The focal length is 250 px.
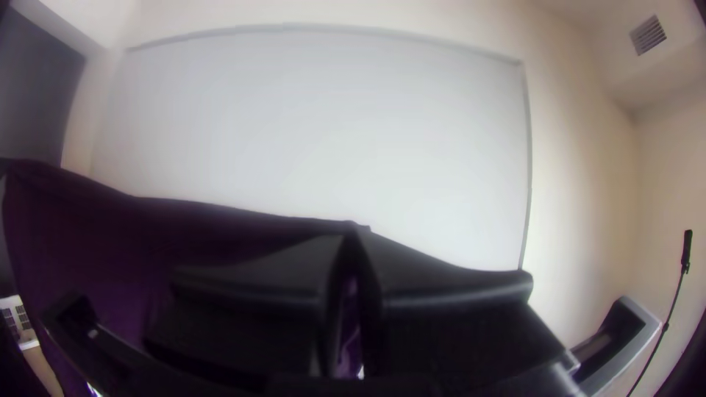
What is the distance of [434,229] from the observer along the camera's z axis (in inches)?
27.71

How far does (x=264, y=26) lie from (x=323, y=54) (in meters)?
0.256

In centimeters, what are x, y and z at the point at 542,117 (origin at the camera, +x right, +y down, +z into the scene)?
(73.0, -19.6, 76.4)

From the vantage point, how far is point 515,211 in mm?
720

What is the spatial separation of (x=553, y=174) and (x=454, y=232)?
487mm

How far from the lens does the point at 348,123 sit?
72.2 centimetres

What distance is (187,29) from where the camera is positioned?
2.363ft

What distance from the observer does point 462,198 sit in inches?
28.25

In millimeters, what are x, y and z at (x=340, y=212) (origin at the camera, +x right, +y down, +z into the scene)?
(-37, 120, 694)

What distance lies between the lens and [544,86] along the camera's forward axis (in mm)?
781

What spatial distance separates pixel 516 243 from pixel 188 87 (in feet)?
4.118

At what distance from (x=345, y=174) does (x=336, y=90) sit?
0.828ft

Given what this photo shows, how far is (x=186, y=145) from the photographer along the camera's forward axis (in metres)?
0.690

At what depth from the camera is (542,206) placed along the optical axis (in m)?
0.723

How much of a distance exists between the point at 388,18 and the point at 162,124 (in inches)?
34.53

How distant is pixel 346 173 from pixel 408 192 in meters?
0.186

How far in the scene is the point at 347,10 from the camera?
2.498 feet

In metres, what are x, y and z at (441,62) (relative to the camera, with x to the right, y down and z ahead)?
(0.295, -0.358, 0.760)
